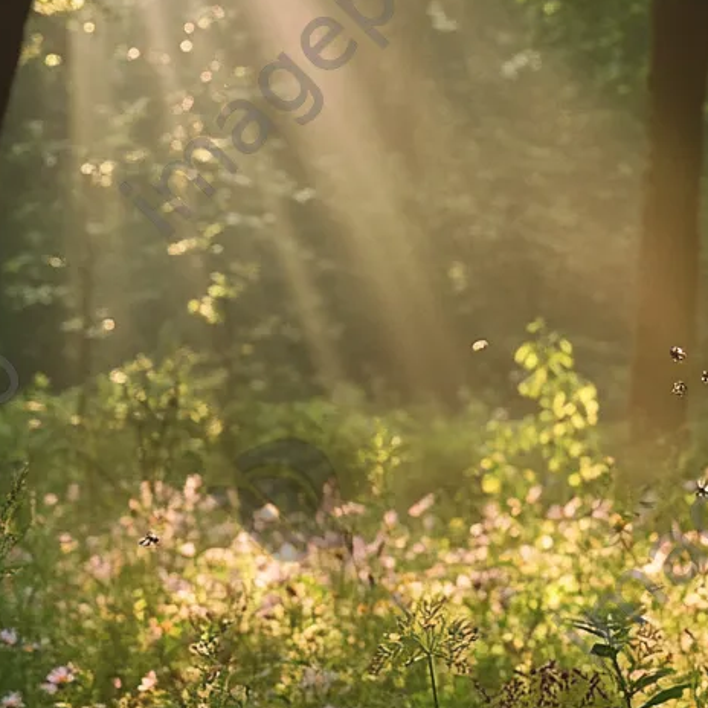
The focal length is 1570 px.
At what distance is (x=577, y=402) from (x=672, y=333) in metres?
2.46

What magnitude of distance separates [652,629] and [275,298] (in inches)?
1023

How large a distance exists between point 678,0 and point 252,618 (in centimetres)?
607

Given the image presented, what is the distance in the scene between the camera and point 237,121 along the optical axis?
25204 mm

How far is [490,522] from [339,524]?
2.73 feet

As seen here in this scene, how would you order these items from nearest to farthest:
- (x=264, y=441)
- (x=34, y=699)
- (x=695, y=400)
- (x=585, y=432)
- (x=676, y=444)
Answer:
(x=34, y=699) → (x=676, y=444) → (x=585, y=432) → (x=264, y=441) → (x=695, y=400)

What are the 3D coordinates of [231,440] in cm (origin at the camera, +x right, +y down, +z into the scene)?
(-116, 82, 1501)

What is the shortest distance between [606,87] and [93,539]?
18331 mm

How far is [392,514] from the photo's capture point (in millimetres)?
7641

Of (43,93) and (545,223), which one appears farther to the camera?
(43,93)

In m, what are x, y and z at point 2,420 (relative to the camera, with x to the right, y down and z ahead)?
(-3.85, 0.73, 17.47)

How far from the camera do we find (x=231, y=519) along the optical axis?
31.0ft

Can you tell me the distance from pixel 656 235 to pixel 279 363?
1829cm

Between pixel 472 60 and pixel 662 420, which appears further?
pixel 472 60

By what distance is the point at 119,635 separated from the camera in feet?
21.4

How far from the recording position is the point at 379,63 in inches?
1100

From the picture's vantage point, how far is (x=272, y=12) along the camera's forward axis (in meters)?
31.4

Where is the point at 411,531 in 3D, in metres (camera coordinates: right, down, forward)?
(0.35, 1.08, 9.50)

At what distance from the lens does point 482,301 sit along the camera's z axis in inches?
1106

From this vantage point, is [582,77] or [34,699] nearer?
[34,699]

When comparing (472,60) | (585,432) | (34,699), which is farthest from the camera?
(472,60)

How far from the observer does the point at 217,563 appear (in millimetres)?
7479

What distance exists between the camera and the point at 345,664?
5926 millimetres
